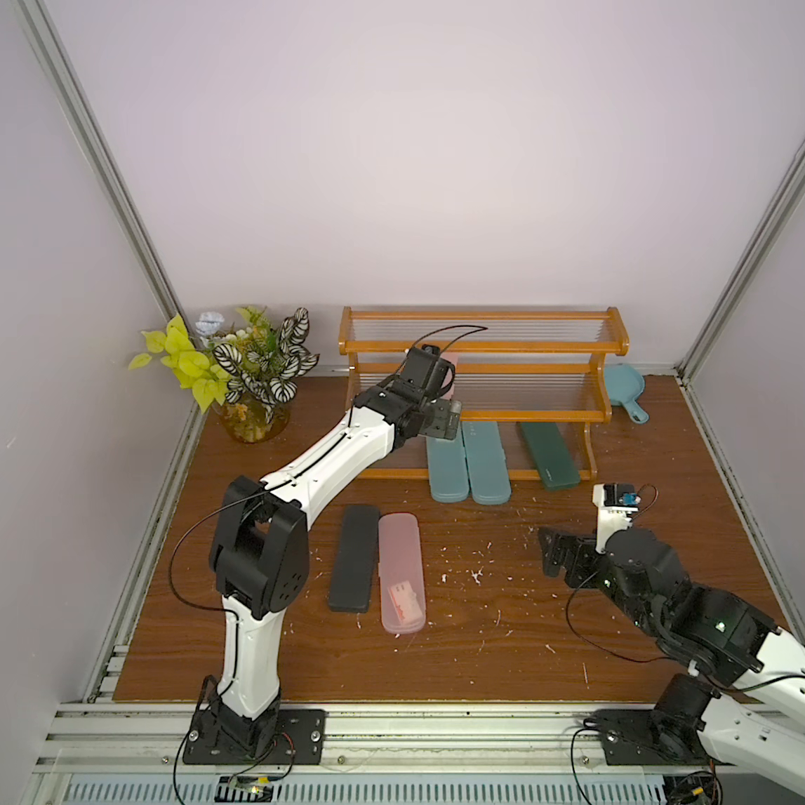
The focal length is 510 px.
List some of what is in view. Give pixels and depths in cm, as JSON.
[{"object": "potted plant in vase", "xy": [243, 370], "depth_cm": 87.9}]
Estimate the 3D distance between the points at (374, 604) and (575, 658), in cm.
34.1
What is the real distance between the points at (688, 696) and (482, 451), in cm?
52.7
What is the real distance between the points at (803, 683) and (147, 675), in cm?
87.9
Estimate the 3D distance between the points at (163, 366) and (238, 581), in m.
0.54
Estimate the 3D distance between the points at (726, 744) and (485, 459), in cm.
57.1
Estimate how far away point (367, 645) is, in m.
0.84
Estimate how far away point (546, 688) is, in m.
0.80
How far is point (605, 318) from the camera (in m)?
0.93
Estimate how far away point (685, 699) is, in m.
0.66
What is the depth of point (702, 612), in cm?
53.3
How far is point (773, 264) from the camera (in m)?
0.98
